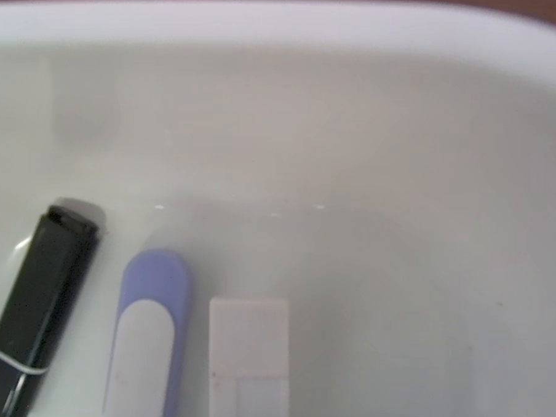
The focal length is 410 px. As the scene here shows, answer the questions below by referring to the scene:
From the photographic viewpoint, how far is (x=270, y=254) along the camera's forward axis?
0.117m

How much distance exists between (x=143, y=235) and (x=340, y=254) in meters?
0.057

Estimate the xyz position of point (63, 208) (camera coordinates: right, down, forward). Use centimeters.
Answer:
(-6.4, 0.0, 11.6)

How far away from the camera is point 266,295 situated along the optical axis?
11.6cm

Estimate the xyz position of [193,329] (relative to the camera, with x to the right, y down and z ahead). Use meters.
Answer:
(-0.024, 0.033, 0.115)

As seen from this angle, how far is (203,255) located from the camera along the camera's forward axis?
0.118m

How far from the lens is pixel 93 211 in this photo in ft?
0.392

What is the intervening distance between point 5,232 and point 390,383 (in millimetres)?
111

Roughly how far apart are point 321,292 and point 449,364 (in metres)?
0.036

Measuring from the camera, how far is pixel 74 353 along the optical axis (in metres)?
0.117

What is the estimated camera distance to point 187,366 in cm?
11.4

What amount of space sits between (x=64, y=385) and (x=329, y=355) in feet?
0.259

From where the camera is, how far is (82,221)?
116mm

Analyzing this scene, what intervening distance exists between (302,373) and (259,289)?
2.4cm

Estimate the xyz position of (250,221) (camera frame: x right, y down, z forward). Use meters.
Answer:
(-0.008, 0.004, 0.118)

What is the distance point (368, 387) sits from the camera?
0.363 ft

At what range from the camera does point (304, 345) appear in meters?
0.113
